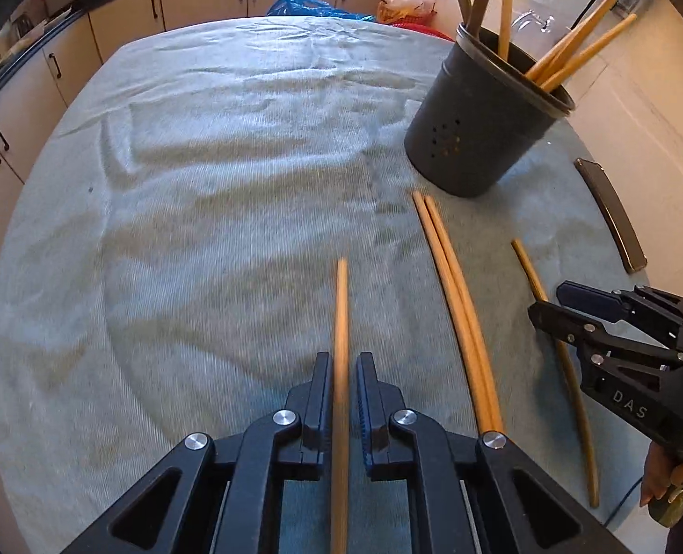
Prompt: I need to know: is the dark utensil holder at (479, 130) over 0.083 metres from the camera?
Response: Yes.

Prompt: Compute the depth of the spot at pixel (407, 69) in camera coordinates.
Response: About 0.247 metres.

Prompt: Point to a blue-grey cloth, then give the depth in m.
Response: (207, 209), 0.145 metres

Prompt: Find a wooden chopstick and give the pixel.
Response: (341, 331)

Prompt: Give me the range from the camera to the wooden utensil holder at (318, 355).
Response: I can't spot any wooden utensil holder.

